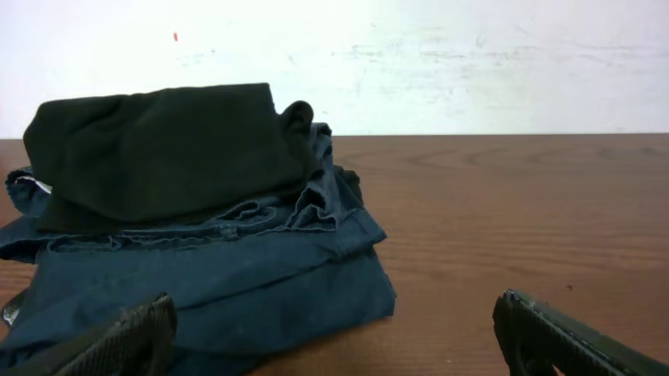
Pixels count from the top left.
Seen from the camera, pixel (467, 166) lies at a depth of 0.521 m.
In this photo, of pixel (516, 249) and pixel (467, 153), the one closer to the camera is pixel (516, 249).
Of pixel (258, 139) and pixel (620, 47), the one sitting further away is pixel (620, 47).
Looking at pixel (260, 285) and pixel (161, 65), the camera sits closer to pixel (260, 285).
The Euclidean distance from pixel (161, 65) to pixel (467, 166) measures 0.506 m.
